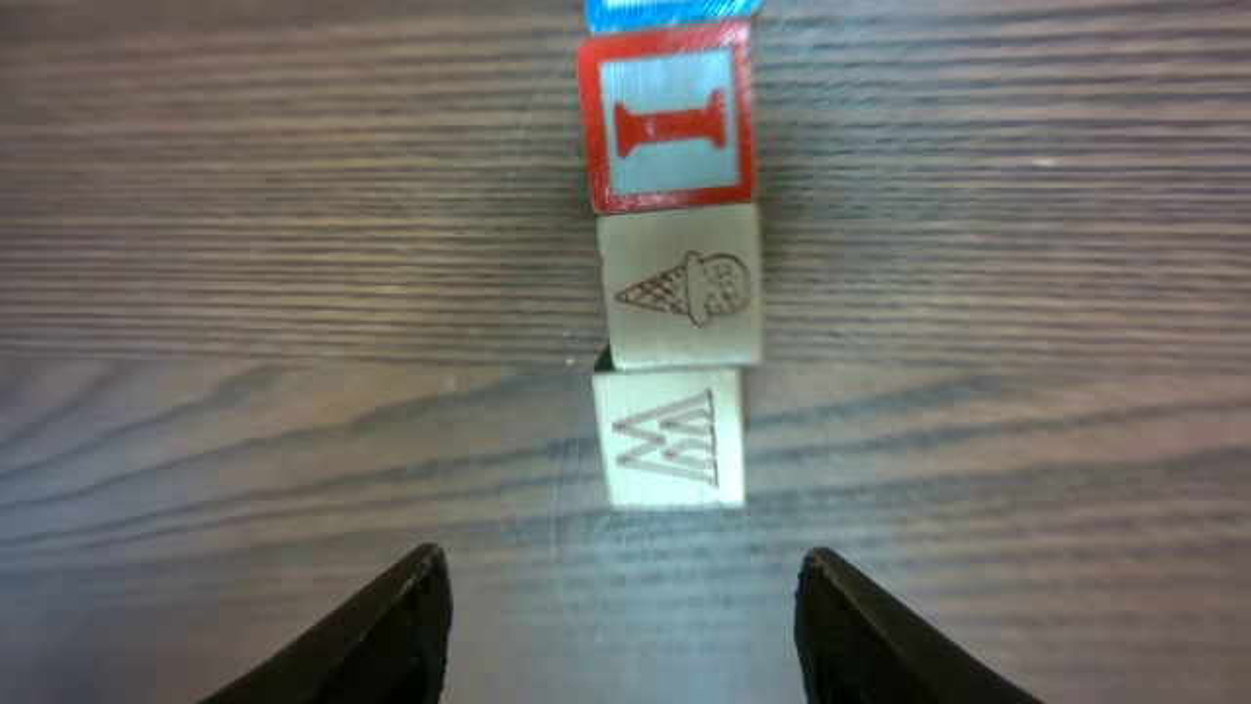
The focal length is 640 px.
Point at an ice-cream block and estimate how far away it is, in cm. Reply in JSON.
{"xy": [679, 255], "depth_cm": 11.6}
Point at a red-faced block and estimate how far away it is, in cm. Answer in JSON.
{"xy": [667, 79], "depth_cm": 10.8}
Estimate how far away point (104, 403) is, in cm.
18.3
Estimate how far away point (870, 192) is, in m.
0.14
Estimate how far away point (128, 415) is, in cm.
18.3
